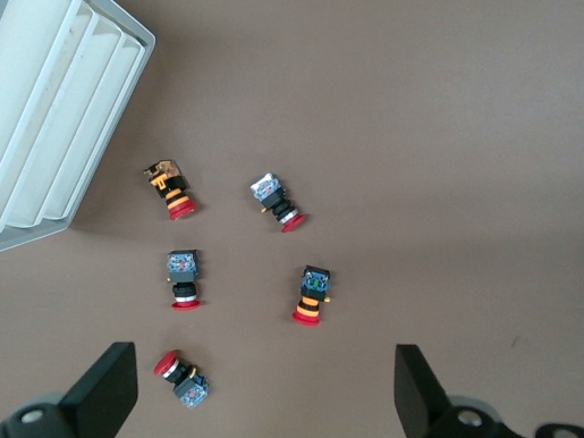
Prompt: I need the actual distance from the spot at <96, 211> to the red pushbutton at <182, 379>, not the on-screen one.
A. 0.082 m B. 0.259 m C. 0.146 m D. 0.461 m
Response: B

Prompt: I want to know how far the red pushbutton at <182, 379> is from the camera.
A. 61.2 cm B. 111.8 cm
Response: A

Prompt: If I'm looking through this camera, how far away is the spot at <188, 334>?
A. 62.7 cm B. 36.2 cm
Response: A

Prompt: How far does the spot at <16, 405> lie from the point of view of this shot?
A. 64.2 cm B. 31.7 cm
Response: A

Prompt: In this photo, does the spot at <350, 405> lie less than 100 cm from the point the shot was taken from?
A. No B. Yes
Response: B

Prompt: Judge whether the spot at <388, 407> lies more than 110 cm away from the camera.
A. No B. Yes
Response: A

